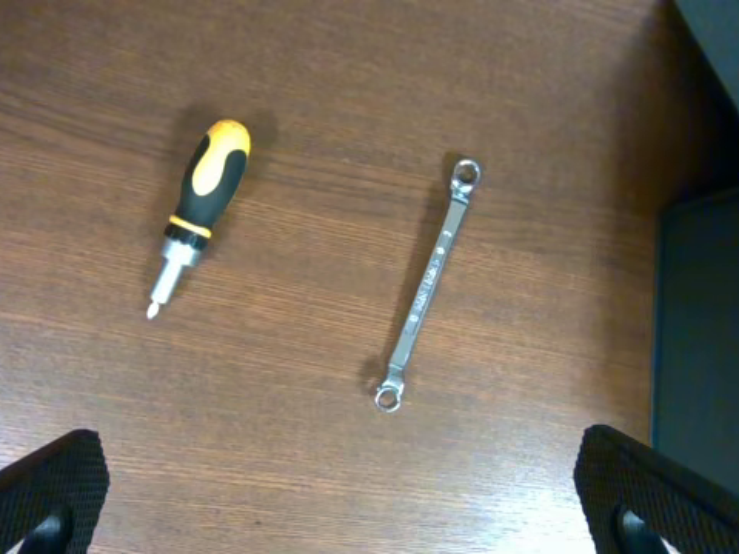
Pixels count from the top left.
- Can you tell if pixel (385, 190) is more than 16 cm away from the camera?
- yes
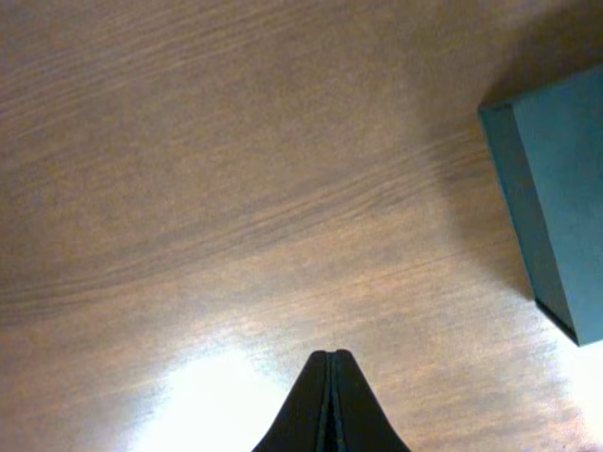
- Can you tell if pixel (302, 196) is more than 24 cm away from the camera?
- yes
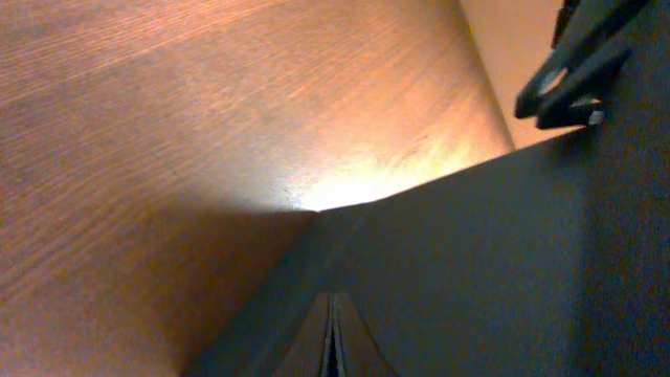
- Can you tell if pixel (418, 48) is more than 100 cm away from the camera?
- no
